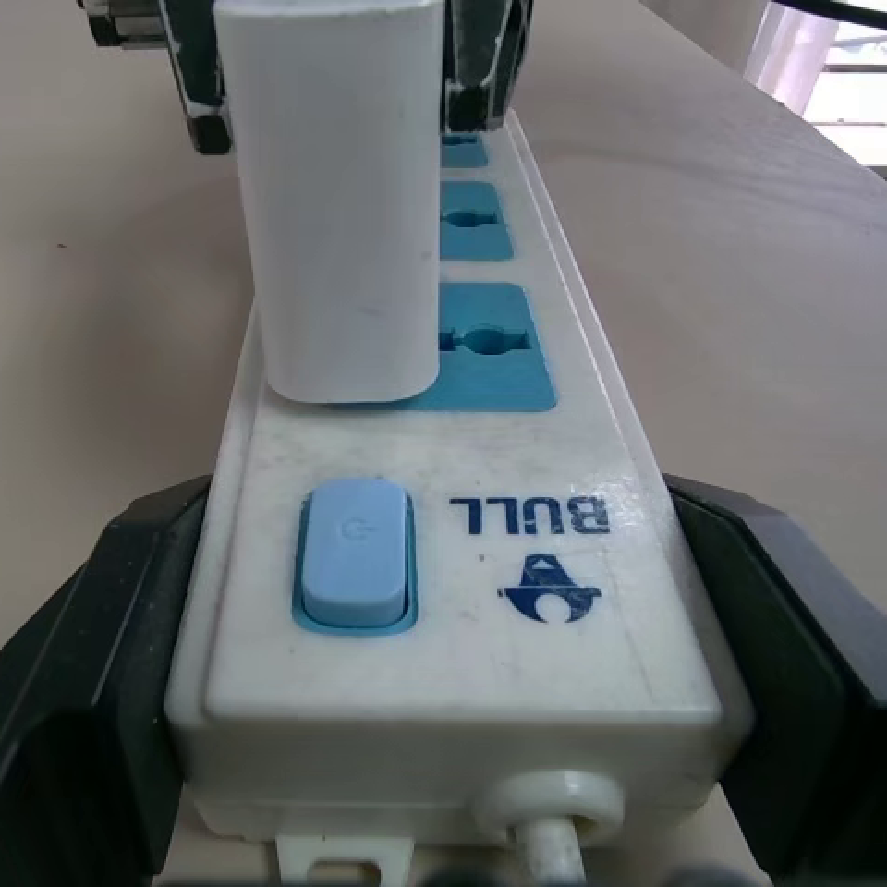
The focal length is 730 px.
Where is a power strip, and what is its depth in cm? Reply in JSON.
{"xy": [466, 610], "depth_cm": 7.6}
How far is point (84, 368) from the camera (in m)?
0.156
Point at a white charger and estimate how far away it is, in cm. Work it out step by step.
Pixel: (329, 194)
Endpoints: (243, 202), (438, 202)
Span in the image = 438 - 243 = 195 px
True span ≈ 2.2 cm
Distance = focal length · true span / span in the image = 730 · 2.2 / 195 = 8.2 cm
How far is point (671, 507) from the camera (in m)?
0.087
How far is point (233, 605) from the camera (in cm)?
7.6
